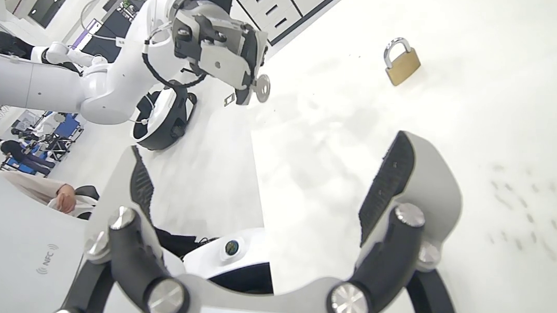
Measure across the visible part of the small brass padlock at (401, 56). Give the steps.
Physical size ≈ 4.1 cm
Opposite edges: (386, 70), (412, 48)
Size in pixels = sqrt((412 - 386)^2 + (70 - 48)^2) = 34 px
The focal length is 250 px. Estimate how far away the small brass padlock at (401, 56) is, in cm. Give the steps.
Depth = focal length * physical size / size in pixels = 250 * 4.1 / 34 = 30.1 cm
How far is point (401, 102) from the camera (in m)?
0.32
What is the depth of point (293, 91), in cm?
49.0
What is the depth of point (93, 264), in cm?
7.7
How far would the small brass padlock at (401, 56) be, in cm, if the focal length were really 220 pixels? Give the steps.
Depth = focal length * physical size / size in pixels = 220 * 4.1 / 34 = 26.5 cm
